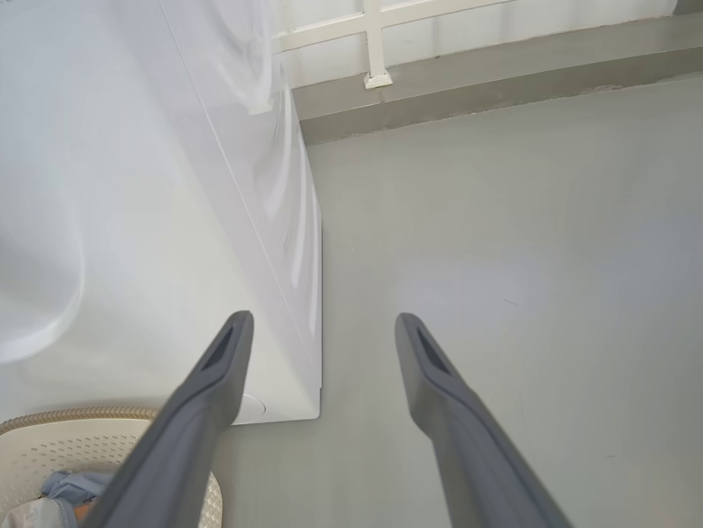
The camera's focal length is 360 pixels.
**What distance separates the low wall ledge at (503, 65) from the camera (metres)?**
Around 0.87 m.

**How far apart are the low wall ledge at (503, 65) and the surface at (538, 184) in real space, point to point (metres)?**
Around 0.38 m.

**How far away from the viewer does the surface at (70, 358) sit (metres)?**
Around 0.30 m.

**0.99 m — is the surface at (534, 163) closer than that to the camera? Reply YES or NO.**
YES.

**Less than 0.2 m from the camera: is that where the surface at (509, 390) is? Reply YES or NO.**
NO.

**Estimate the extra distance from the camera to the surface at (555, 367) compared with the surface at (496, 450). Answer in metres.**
Around 0.38 m.

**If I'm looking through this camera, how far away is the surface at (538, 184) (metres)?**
Around 0.67 m.

